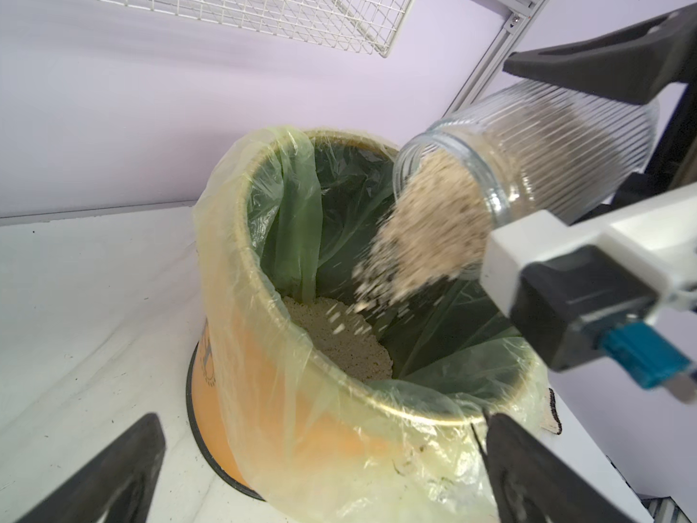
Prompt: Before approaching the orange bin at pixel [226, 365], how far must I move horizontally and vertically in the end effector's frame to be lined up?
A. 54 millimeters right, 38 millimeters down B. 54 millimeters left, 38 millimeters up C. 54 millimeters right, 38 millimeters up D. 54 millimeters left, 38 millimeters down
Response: D

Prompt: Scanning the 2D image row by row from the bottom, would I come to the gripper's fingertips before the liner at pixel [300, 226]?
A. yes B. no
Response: A

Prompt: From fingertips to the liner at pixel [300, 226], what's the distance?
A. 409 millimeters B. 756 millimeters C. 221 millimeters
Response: C

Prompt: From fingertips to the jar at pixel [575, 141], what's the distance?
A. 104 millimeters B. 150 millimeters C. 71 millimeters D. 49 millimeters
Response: B

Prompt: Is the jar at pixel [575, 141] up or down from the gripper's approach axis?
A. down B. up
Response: B

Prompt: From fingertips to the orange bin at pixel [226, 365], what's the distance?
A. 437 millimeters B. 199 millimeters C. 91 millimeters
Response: C

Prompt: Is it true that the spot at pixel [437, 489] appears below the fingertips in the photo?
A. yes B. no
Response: A

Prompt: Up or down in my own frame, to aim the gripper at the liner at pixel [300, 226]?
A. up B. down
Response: B

